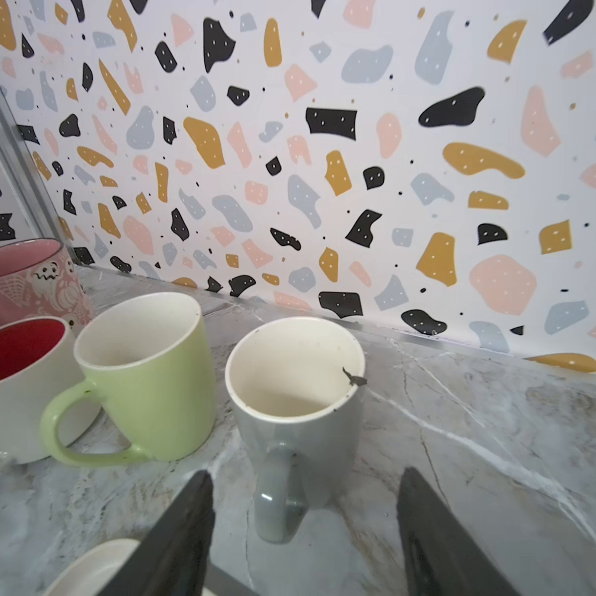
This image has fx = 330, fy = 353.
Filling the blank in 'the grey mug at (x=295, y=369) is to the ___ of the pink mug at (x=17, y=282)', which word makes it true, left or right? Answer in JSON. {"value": "right"}
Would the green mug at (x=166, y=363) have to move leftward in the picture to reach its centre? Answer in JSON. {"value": "no"}
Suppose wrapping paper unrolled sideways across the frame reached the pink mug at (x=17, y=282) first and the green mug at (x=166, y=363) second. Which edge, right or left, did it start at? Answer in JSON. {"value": "left"}
